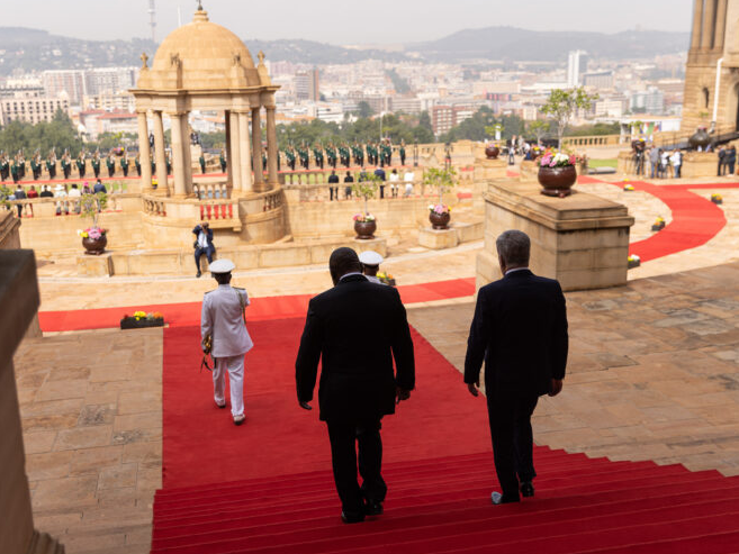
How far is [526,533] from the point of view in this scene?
4.43 meters

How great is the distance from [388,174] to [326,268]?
2102cm

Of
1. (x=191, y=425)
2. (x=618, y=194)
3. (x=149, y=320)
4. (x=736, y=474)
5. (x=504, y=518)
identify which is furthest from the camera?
(x=618, y=194)

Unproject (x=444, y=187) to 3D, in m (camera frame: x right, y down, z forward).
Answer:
(3.19, -3.82, 34.78)

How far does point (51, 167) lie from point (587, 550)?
50.3 m

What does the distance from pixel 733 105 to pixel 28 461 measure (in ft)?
174

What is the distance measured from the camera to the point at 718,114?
52.7m

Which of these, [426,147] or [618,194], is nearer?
[618,194]

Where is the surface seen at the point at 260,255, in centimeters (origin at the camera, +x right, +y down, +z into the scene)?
(-302, -59, 2259)

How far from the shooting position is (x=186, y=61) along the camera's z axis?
26101 millimetres

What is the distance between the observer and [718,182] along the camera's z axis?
105ft

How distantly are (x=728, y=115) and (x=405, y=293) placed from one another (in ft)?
135

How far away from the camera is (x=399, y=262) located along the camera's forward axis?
23.2m

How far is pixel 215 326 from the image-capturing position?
8342 millimetres

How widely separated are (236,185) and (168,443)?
20188 mm

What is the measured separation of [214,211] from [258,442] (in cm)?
1884

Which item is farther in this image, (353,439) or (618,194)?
(618,194)

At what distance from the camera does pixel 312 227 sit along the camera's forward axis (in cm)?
3112

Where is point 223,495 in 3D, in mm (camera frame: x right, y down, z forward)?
(-1145, 1708, 6389)

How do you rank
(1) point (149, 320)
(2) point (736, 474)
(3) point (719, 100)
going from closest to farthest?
1. (2) point (736, 474)
2. (1) point (149, 320)
3. (3) point (719, 100)

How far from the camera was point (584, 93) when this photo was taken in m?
45.5

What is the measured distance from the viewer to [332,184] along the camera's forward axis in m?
32.5

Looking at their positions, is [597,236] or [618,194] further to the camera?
[618,194]
